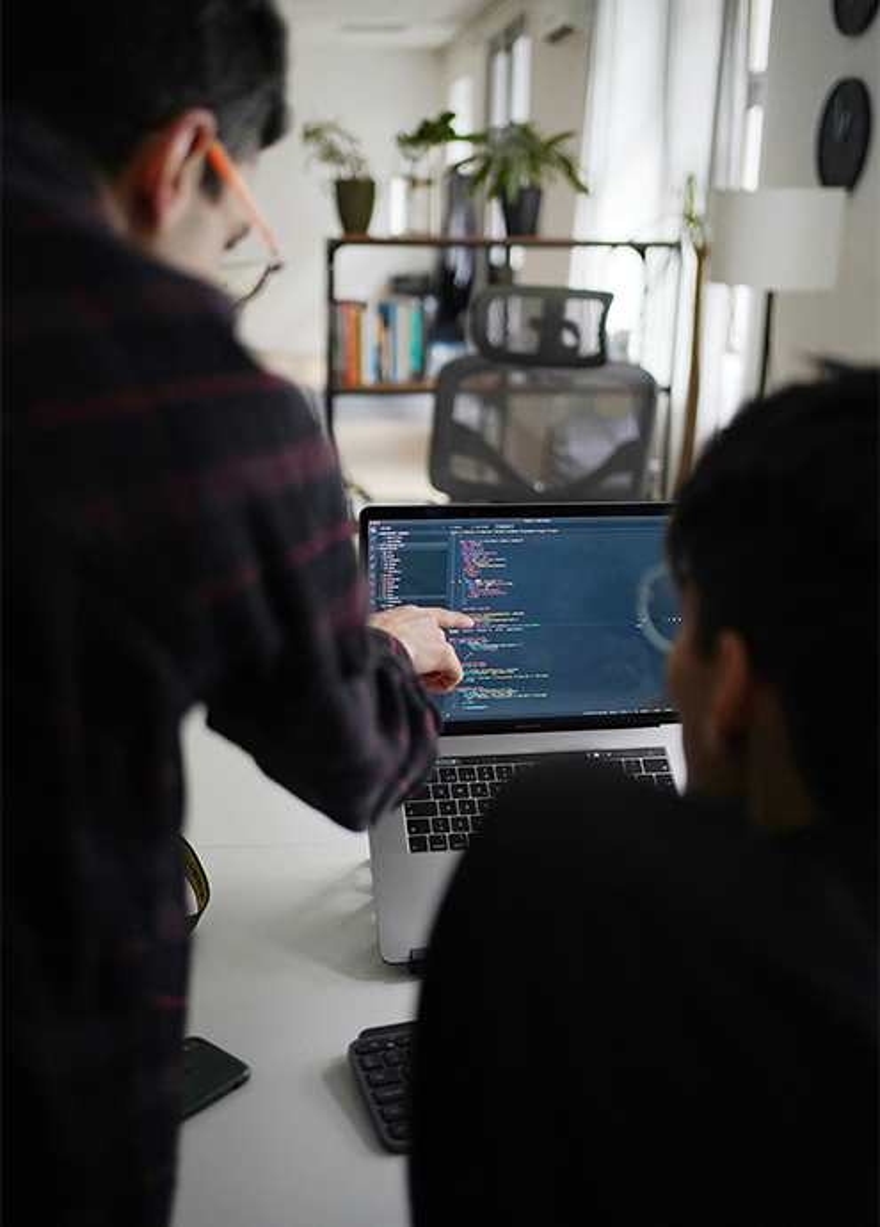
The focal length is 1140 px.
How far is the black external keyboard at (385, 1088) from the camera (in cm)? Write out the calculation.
Edge pixels: (395, 1023), (389, 1153)
Physical size across the view ≈ 10.0 cm
Size in the image = √((395 − 389)² + (1153 − 1023)²) = 130 px
Distance from the camera = focal length × physical size / size in the image = 1140 × 10.0 / 130 = 87.7 cm
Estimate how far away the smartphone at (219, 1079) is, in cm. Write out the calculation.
Edge pixels: (187, 1036), (187, 1120)
Physical size across the view ≈ 6.5 cm
Size in the image = 1120 − 1036 = 84 px
Distance from the camera = focal length × physical size / size in the image = 1140 × 6.5 / 84 = 88.2 cm
